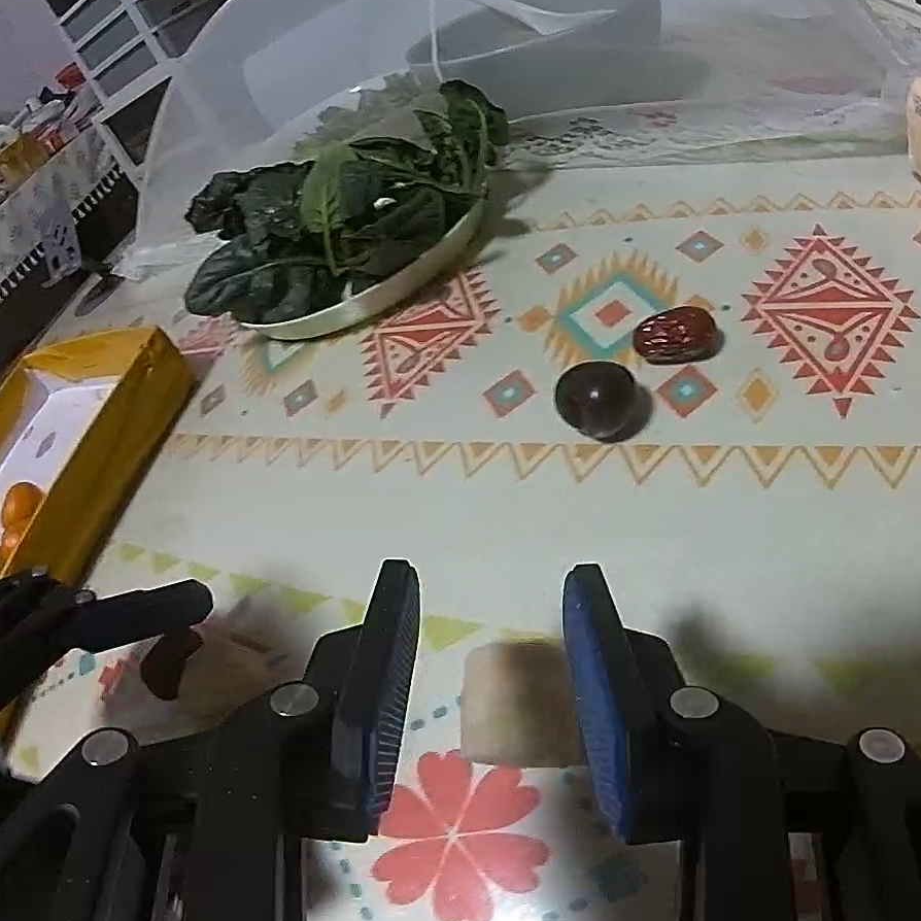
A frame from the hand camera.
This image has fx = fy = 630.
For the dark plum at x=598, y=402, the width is 3.0 centimetres.
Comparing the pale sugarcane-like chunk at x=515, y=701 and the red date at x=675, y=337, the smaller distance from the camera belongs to the pale sugarcane-like chunk.
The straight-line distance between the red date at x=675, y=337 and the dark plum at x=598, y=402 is 4.2 centimetres.
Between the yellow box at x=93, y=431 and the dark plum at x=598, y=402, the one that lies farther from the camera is the yellow box.
